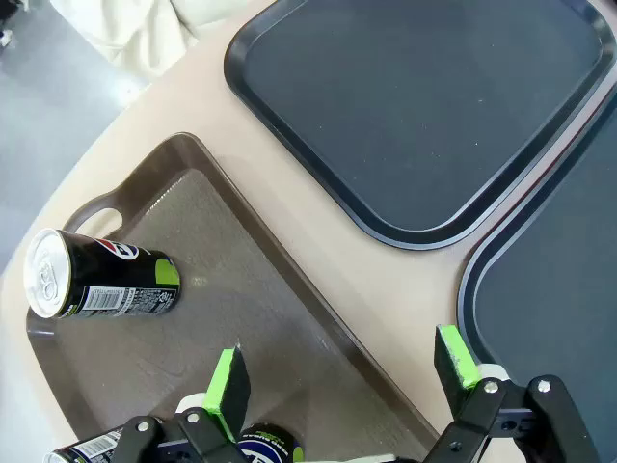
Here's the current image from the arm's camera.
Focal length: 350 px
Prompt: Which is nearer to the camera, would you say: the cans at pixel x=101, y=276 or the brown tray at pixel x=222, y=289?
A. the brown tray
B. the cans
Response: B

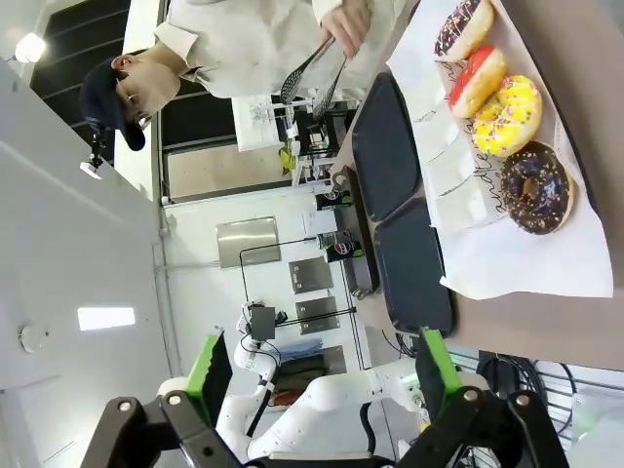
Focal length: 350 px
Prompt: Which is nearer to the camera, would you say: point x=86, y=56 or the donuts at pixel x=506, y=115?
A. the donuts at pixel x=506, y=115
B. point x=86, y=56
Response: A

